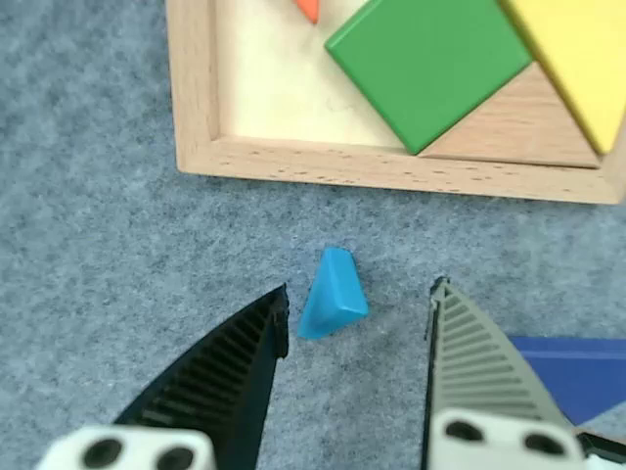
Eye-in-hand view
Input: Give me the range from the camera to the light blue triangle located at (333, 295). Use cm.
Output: Depth: 11.7 cm.
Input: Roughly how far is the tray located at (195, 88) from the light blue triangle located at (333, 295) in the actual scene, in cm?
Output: That's roughly 6.2 cm.
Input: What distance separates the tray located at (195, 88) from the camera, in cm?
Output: The camera is 10.7 cm from the tray located at (195, 88).
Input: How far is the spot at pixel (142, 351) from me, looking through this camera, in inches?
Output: 6.0 in from the camera.
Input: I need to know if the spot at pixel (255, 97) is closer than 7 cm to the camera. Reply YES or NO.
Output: NO
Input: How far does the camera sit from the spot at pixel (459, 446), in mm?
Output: It's roughly 70 mm from the lens.
